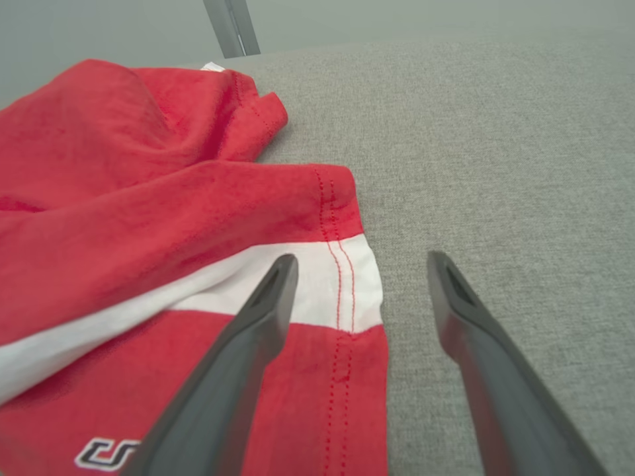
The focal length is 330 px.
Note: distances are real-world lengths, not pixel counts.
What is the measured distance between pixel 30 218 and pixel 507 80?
28.4 centimetres

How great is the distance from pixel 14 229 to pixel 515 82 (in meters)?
0.293

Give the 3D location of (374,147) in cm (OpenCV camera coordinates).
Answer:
(3.4, -5.3, 18.8)

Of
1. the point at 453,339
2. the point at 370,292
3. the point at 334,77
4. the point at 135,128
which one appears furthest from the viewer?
the point at 334,77

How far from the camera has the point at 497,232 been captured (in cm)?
13.8

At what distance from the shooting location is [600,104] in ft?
0.616

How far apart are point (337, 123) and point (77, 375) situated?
179 millimetres

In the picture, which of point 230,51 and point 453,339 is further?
point 230,51

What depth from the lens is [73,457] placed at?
104 mm

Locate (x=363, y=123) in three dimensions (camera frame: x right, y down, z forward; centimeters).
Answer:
(2.9, -7.3, 20.5)

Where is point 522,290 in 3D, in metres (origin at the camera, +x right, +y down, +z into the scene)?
(0.080, 0.021, 0.120)

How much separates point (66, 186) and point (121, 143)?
0.034 m

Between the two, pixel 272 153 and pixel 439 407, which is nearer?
pixel 439 407

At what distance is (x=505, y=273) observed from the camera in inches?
4.95

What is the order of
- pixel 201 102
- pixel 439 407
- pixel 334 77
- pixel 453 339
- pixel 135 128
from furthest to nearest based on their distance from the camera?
pixel 334 77, pixel 201 102, pixel 135 128, pixel 439 407, pixel 453 339

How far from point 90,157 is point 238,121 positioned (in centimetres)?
7.6

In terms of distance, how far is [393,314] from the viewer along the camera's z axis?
124mm

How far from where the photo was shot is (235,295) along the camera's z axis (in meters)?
0.128

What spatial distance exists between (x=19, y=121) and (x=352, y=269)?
0.181 metres

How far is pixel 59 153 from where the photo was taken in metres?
0.160

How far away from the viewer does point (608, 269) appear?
4.66 inches

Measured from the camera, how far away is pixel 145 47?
0.656 meters
